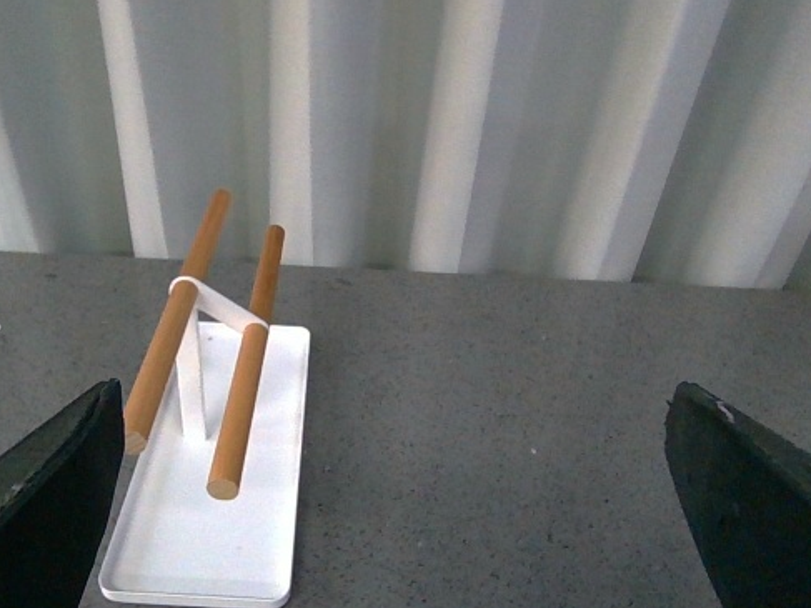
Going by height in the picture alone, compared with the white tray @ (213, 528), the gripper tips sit higher.
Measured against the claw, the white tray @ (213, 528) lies left.
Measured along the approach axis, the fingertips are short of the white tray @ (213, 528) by 199 mm.
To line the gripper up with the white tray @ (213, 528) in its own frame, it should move 79 mm left and 275 mm down.
